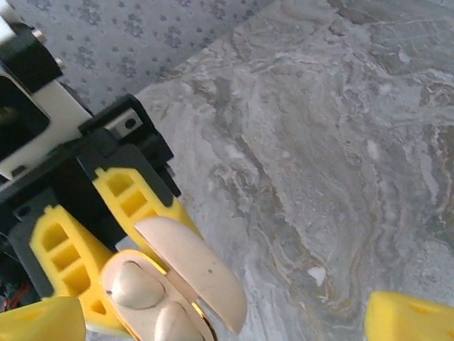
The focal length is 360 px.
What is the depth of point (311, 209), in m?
0.444
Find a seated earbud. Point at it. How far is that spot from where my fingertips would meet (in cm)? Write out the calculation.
Where the fingertips would meet: at (225, 311), depth ≈ 9.4 cm
Seated earbud: at (136, 290), depth ≈ 12.6 cm
Ahead = object depth − fingertip depth = 12.6 − 9.4 = 3.2 cm
Right of the fingertips ≈ -3.0 cm
Down from the fingertips ≈ 0.5 cm
Distance = √(ahead² + right² + down²) = √(3.2² + (-3.0)² + 0.5²) = 4.4 cm
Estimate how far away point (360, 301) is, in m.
0.364
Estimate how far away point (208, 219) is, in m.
0.492
